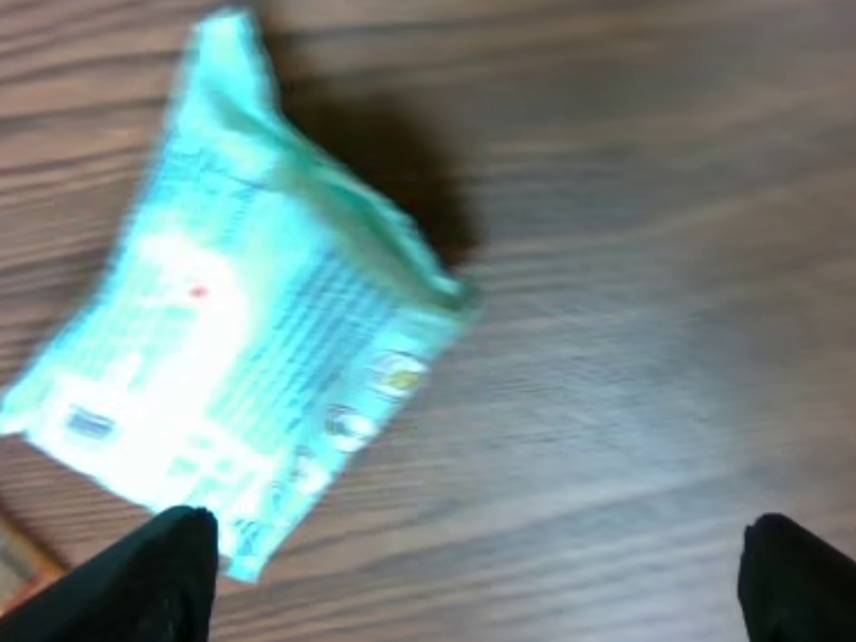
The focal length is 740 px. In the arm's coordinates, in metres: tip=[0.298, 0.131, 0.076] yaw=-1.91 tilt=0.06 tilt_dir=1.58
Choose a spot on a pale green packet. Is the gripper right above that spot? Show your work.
Pale green packet: pixel (246, 350)
Going straight down, the gripper lands at: (505, 271)
Offset right in the image ≈ -0.054 m
Offset up in the image ≈ -0.009 m
Image right, in the arm's axes = (cos(yaw), sin(yaw)) = (cos(-1.91), sin(-1.91)) = (-0.333, -0.943)
Image up, in the arm's axes = (-sin(yaw), cos(yaw)) = (0.943, -0.333)
Move = offset right * image right + offset up * image up = -0.054 * (-0.333, -0.943) + (-0.009) * (0.943, -0.333) = (0.009, 0.054) m
Goal = tip + move = (0.298, 0.131) + (0.009, 0.054) = (0.307, 0.185) m
Length of the move = sqrt(0.009^2 + 0.054^2) = 0.055 m
Lined up (within 0.02 m)? 0.055 >= 0.02, so no
